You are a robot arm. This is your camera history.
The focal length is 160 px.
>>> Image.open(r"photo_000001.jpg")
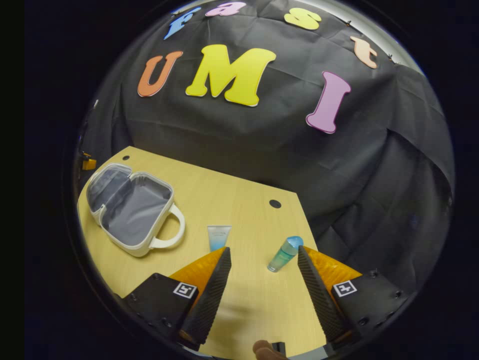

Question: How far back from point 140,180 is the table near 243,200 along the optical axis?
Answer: 0.204 metres

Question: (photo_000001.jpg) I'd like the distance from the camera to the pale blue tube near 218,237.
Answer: 0.350 metres

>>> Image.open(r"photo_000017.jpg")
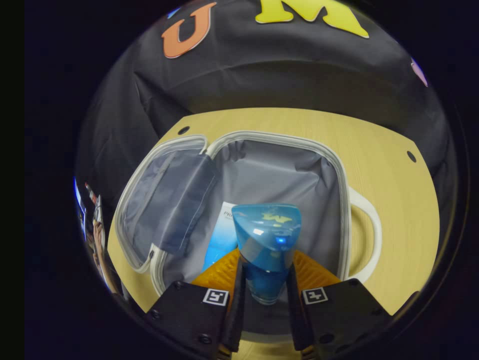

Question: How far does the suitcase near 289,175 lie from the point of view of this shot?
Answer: 0.275 metres

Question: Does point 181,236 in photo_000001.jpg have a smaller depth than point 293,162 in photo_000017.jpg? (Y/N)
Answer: N

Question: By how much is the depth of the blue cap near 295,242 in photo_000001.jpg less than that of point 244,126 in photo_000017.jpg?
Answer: 0.180 metres

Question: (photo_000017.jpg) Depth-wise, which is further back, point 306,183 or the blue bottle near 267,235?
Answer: point 306,183

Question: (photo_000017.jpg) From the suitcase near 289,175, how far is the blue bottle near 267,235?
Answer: 0.214 metres

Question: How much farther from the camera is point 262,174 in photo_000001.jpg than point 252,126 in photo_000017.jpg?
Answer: 0.352 metres

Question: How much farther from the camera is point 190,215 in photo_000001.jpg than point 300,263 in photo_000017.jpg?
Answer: 0.421 metres

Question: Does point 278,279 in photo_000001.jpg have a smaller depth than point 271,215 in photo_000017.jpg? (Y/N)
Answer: N

